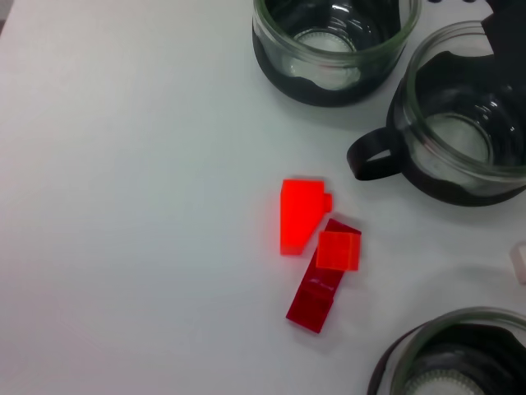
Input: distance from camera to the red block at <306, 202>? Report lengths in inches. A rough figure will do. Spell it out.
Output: nine inches
